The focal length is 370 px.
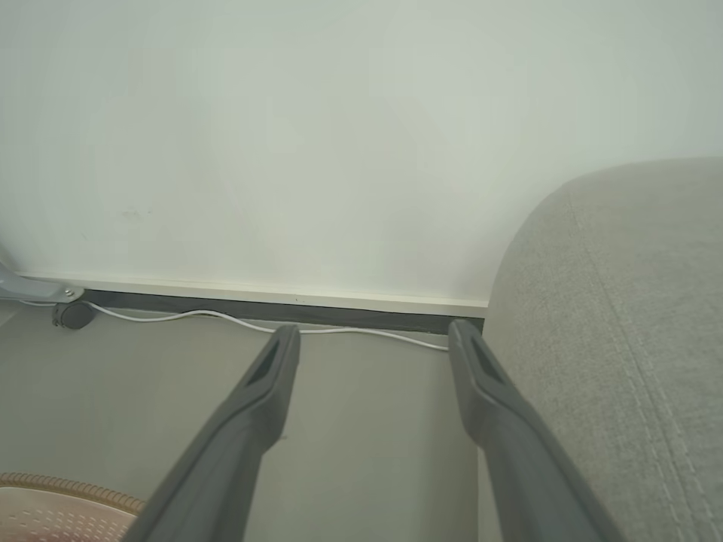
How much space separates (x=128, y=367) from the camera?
652mm

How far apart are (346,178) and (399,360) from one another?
0.998ft

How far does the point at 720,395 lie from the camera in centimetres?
11.8

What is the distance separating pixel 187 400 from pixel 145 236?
301 millimetres

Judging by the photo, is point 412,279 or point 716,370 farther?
point 412,279

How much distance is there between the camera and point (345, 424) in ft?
1.705

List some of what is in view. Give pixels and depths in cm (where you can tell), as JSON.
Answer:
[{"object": "white cable", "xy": [203, 312]}, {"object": "wall", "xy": [339, 150], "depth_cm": 49.7}]

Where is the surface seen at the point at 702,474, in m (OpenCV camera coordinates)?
(0.106, 0.063, 0.105)

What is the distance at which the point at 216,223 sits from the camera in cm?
61.5

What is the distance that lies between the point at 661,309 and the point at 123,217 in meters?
0.743

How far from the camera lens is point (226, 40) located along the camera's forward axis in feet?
1.459

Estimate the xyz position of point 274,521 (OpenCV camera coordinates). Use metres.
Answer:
(-0.105, 0.299, 0.419)

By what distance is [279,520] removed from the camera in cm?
41.8

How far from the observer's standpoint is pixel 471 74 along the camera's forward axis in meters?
0.412

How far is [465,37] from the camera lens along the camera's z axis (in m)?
0.393

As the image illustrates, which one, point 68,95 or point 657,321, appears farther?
point 68,95

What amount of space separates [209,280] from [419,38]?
1.734 feet

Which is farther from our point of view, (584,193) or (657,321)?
(584,193)
